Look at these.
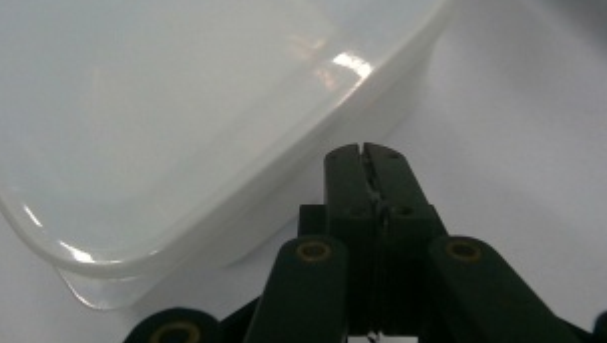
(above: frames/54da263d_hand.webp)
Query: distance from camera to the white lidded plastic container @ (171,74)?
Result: 10.5 cm.
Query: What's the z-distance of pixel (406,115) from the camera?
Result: 15.5 cm.
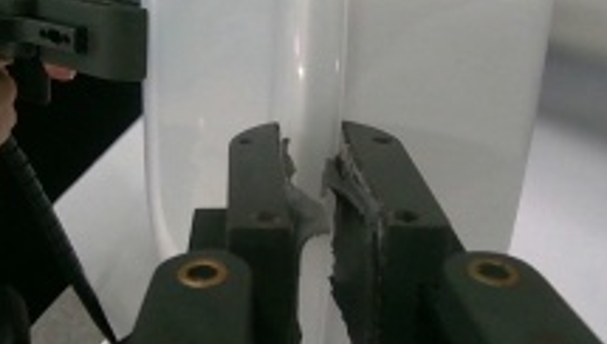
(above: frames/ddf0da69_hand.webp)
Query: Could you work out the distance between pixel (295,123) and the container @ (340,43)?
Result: 1.6 cm.
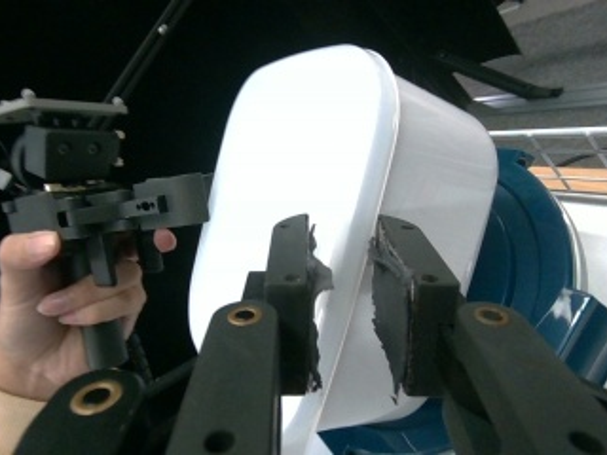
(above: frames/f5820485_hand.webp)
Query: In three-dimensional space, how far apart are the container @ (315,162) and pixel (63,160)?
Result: 19.6 cm.
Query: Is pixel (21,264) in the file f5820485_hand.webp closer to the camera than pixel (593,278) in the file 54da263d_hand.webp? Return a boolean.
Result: False
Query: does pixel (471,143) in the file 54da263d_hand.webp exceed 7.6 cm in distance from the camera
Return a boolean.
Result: True
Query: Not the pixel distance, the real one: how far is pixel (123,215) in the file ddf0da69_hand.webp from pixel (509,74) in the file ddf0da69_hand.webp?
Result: 38.0 cm.
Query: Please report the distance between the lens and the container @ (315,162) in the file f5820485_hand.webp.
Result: 12.1 cm.
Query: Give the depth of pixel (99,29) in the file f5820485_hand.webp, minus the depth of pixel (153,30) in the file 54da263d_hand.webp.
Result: 86.5 cm.
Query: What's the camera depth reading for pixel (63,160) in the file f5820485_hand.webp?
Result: 24.8 cm.
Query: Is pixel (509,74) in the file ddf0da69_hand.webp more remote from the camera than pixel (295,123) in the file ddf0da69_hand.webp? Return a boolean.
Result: True
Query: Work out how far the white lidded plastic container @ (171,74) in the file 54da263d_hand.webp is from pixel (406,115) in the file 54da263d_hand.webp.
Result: 8.5 cm.
